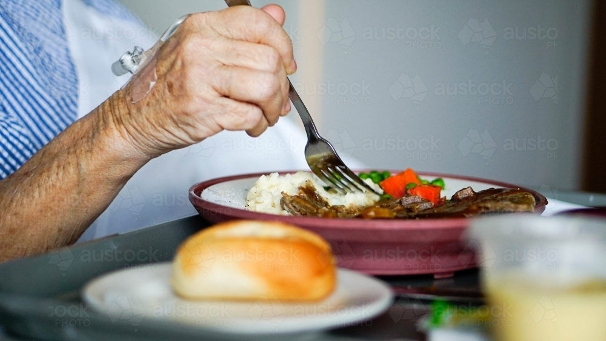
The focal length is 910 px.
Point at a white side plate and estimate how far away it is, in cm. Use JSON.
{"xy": [233, 316], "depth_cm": 45.0}
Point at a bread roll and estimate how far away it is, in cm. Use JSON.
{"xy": [253, 263], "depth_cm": 46.5}
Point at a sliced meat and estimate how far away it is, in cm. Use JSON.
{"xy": [412, 205], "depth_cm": 64.0}
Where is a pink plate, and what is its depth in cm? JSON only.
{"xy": [366, 234], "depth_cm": 53.8}
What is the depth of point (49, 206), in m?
0.771
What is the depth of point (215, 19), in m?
0.661
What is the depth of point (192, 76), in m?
0.662
